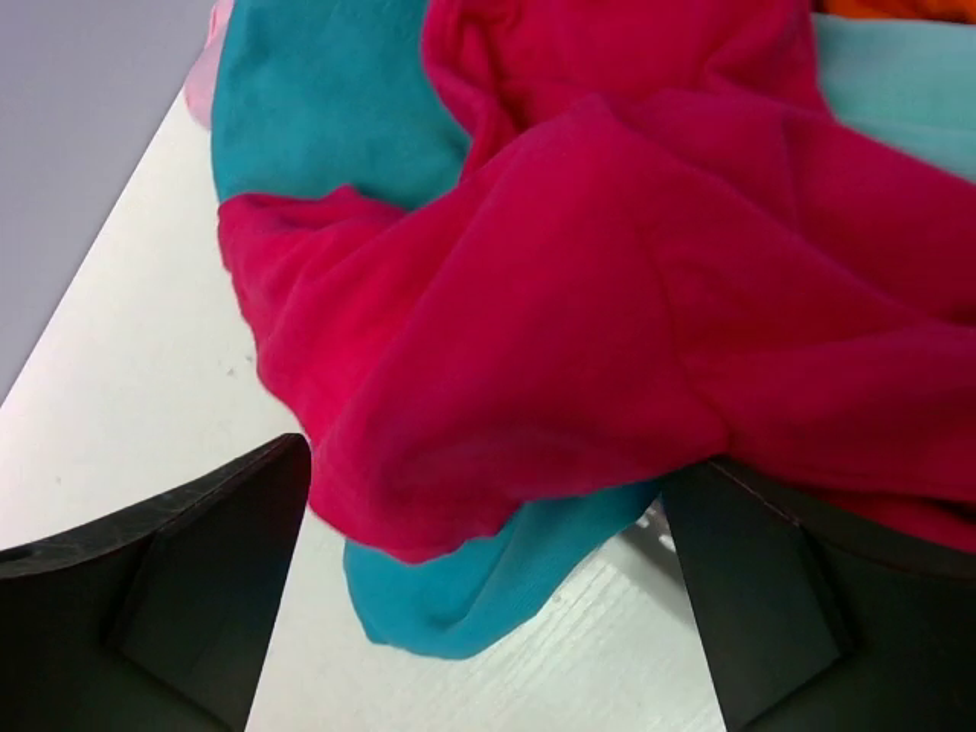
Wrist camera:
**Question:** How far is the crimson t-shirt at (610,275) beyond where the jaws currently end, along the gripper axis? Answer in a sentence.
**Answer:** The crimson t-shirt at (610,275) lies ahead of the gripper tips, along the gripper axis, by 0.6 in.

**Question:** lateral delta fingertips to the crimson t-shirt at (610,275)
Answer in a sentence.
**Answer:** The off-center distance of the crimson t-shirt at (610,275) from the gripper centerline is 1.2 in to the right.

